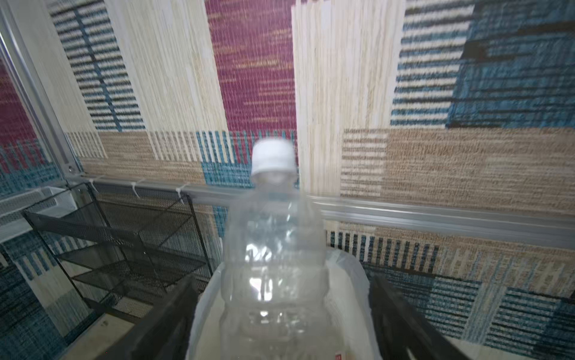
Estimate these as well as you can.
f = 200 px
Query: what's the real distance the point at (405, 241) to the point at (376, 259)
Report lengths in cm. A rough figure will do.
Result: 7 centimetres
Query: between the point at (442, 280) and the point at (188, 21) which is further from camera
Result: the point at (442, 280)
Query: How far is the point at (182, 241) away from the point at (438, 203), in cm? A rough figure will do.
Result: 57 centimetres
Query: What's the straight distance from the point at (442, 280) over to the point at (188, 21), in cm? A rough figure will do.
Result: 60 centimetres
